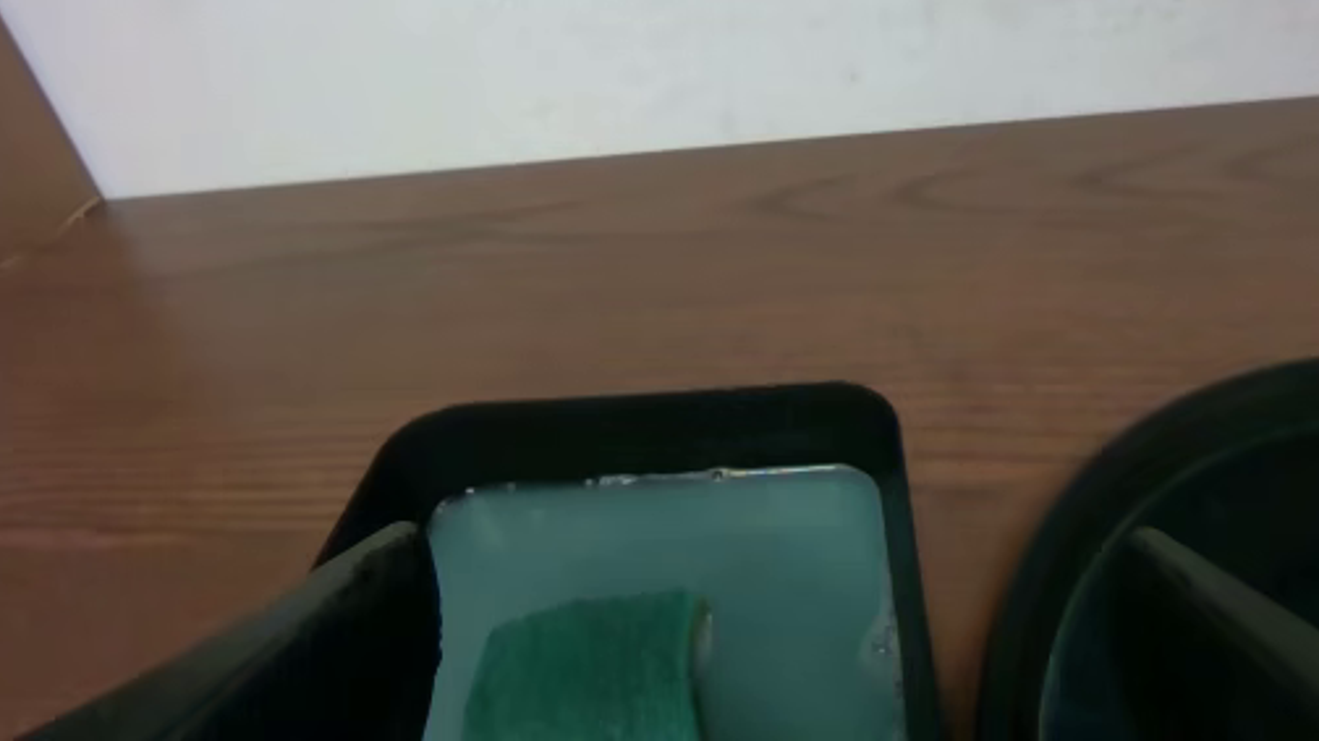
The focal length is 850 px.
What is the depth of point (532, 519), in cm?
32.1
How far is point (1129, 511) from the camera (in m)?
0.288
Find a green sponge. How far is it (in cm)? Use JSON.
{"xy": [584, 671], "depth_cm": 23.7}
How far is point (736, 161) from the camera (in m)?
0.595
